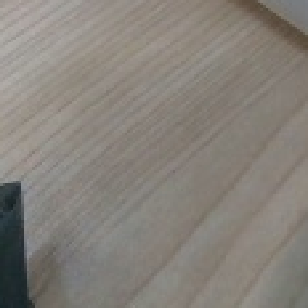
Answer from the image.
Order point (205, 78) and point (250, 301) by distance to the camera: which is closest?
point (250, 301)
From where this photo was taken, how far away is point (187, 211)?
114 mm
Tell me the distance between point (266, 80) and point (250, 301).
51 mm
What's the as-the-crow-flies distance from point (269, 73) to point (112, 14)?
39 mm
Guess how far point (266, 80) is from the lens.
130 mm
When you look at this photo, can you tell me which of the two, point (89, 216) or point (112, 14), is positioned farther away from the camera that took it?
point (112, 14)
